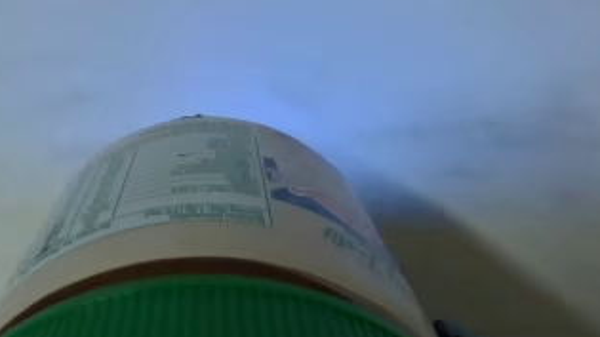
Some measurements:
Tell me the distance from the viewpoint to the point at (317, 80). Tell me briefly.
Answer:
Depth: 17.4 cm.
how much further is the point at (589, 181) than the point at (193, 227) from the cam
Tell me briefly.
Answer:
Roughly 10.5 cm.
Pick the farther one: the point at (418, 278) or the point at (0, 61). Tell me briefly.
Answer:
The point at (418, 278).
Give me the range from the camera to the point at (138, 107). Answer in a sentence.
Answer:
Its depth is about 19.0 cm.
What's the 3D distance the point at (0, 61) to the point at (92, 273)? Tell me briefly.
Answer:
~14.6 cm
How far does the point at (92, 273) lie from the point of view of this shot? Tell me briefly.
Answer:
Roughly 7.0 cm.
